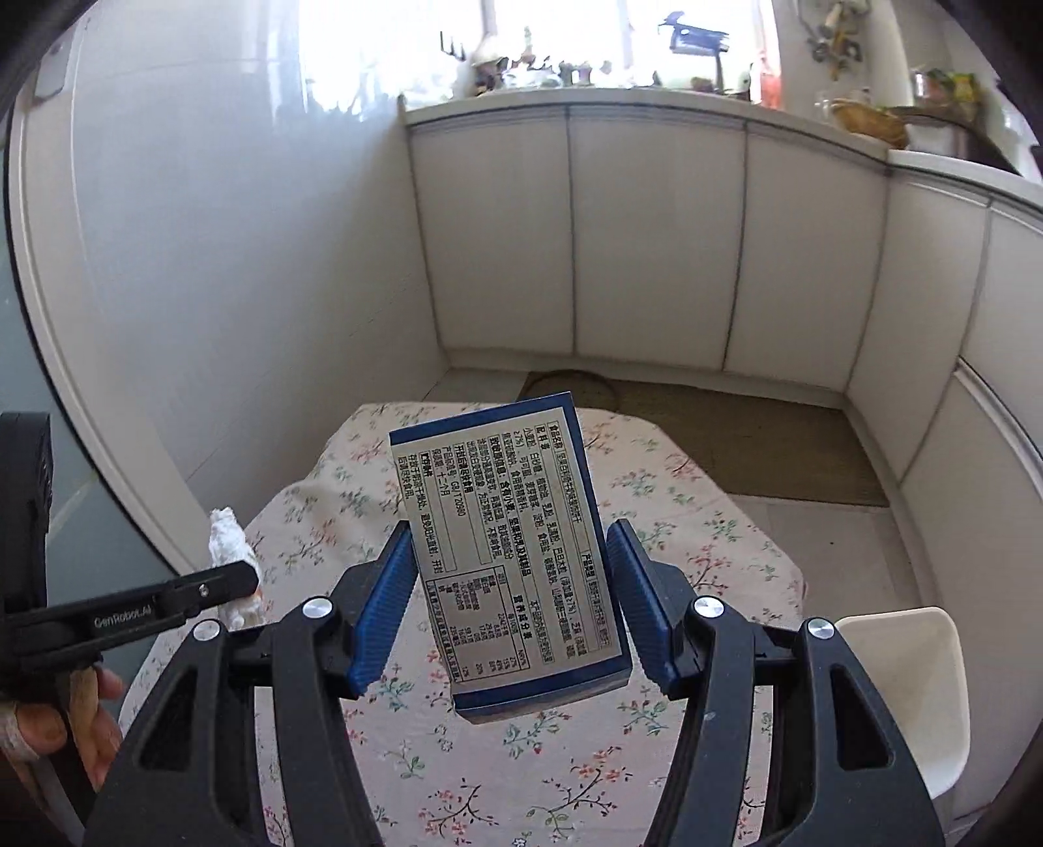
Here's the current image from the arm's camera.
Would the white printed label make it through a 8 cm-wide passage?
(1) Yes (2) No
1
I'd like the distance from the camera to the white printed label.
(1) 5.1 cm (2) 11.1 cm (3) 24.1 cm
2
